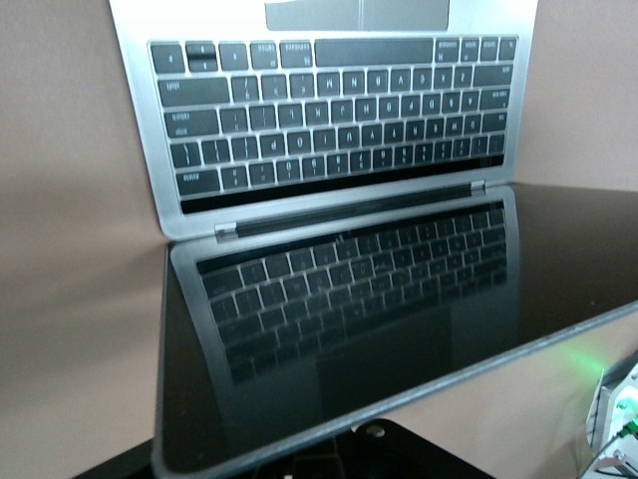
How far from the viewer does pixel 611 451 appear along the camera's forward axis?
642 millimetres

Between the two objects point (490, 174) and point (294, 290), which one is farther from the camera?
point (490, 174)

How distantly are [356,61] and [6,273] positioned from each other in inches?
10.09

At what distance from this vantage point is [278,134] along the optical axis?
0.848ft

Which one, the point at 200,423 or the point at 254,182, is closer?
the point at 200,423

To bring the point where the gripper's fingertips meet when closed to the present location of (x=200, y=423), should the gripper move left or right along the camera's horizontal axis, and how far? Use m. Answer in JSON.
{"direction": "left", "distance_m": 0.021}

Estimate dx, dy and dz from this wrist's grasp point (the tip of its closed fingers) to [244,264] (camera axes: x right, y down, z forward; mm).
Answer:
(-33, -50, 53)

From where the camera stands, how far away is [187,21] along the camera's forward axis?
8.51 inches

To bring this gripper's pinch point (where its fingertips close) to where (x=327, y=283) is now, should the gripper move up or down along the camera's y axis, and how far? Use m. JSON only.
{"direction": "up", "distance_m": 0.044}

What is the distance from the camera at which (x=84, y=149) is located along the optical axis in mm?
221

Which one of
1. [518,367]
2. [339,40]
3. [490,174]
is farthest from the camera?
[518,367]

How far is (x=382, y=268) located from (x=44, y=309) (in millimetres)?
215

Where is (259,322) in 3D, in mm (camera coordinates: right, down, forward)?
(-24, 31, 151)

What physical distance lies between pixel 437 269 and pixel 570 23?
11.25 inches

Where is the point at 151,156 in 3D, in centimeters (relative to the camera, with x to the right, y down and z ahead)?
(-10.4, -5.3, 23.4)

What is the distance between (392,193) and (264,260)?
136mm

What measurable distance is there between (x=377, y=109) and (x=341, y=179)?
0.056m

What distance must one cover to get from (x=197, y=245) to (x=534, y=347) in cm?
20.0

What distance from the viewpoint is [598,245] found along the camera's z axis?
0.610 ft

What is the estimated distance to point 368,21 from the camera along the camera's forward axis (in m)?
0.255

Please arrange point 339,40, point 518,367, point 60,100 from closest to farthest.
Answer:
point 60,100
point 339,40
point 518,367

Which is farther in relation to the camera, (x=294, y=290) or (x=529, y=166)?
(x=529, y=166)

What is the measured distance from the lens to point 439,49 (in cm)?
28.1

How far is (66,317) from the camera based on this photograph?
0.250 meters

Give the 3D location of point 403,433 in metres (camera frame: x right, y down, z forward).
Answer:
(0.023, 0.054, 0.109)

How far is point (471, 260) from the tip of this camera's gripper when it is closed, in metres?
0.101

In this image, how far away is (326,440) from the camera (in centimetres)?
9.8
